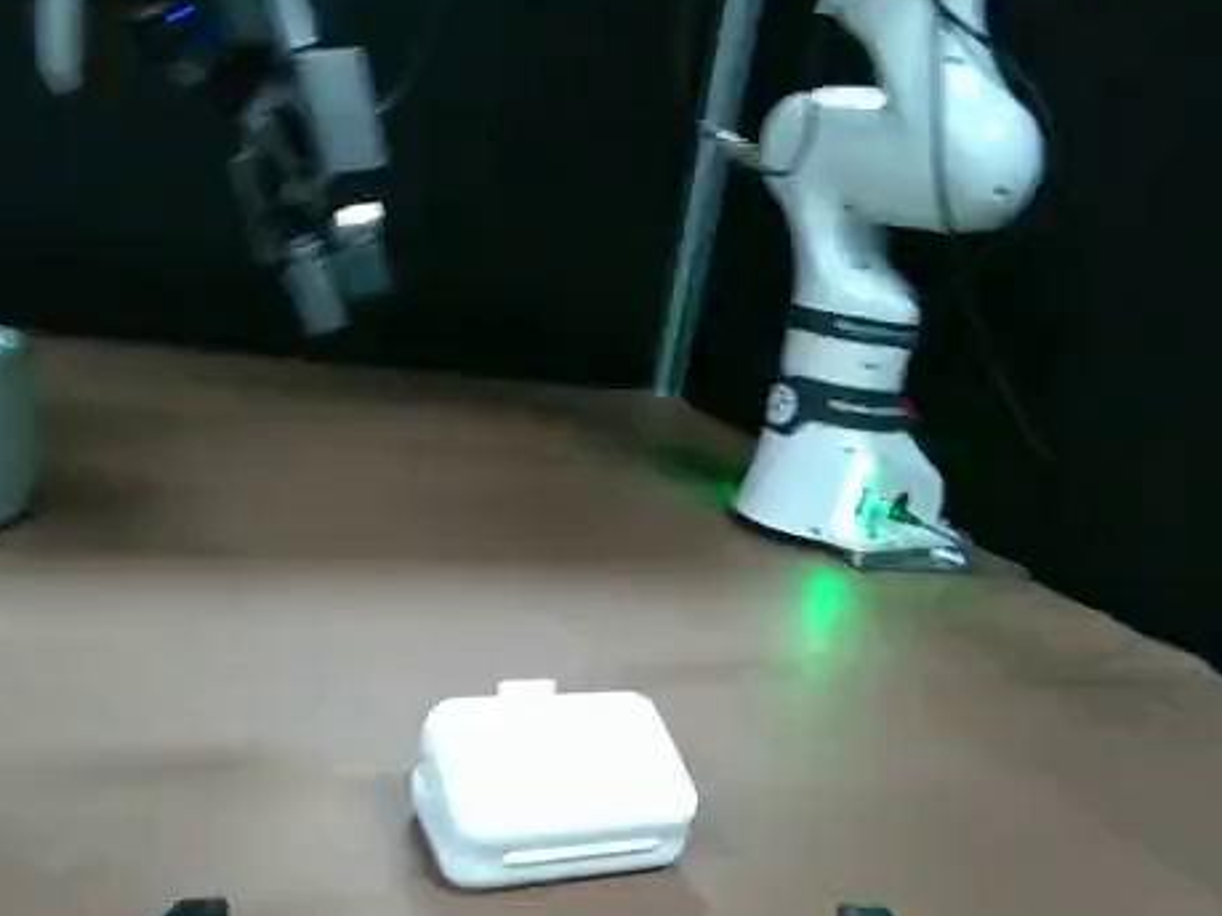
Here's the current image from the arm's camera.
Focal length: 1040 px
Q: Point to any box, then give the depth in cm.
A: 555,786, 41.4cm
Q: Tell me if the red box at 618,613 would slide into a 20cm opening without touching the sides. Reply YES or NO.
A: This image doesn't seem to have a red box in it.
